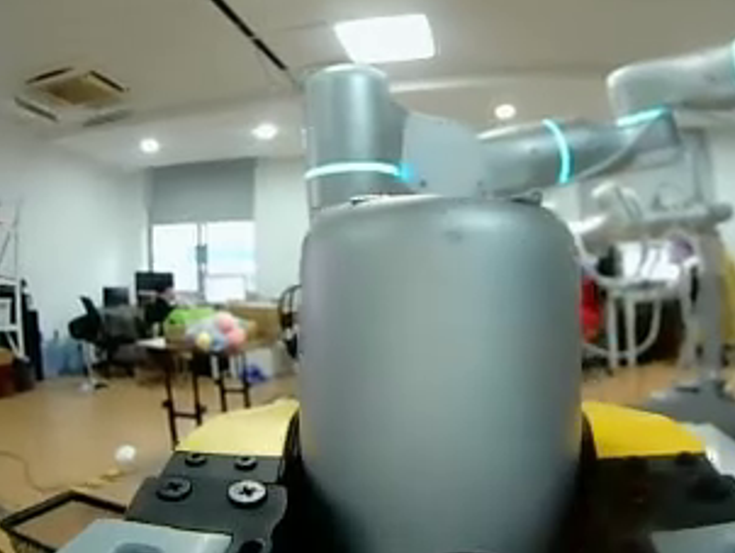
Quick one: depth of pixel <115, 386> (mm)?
4479mm

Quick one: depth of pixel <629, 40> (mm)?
3087mm

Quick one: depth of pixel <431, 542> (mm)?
73mm

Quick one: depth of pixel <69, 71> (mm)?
3293mm

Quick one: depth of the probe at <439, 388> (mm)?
74mm

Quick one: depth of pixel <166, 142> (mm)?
4915mm

